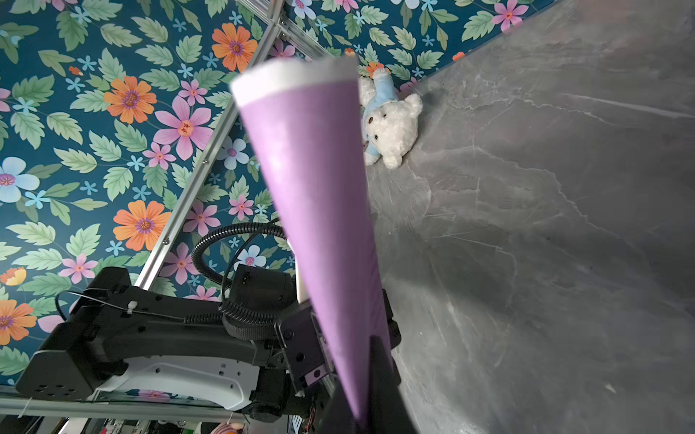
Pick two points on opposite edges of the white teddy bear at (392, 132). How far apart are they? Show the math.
Actual size ≈ 21.0 cm
Edges: (389, 71), (395, 167)
Size in pixels = √((395 - 389)² + (167 - 71)²) = 96 px
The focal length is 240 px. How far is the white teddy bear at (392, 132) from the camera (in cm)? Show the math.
Depth = focal length × actual size / size in pixels = 240 × 21.0 / 96 = 52.5 cm
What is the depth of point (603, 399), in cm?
19.4
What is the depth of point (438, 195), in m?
0.44
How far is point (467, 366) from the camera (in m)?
0.29
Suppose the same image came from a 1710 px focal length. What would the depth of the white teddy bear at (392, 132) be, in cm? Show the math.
Depth = focal length × actual size / size in pixels = 1710 × 21.0 / 96 = 374.1 cm
